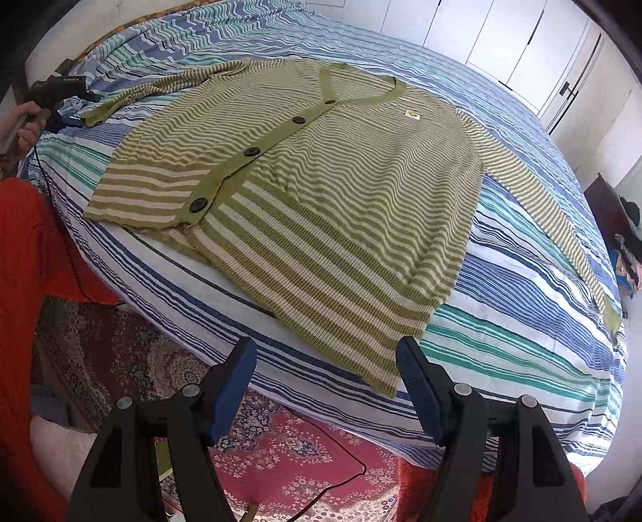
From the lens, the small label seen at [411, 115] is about 310 mm away.
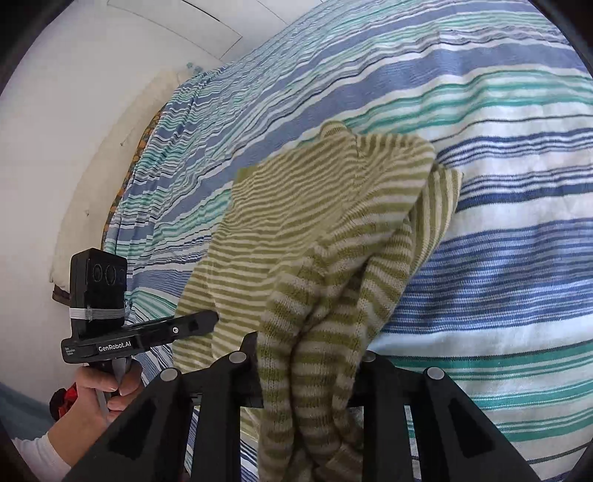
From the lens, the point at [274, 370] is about 77 mm away.
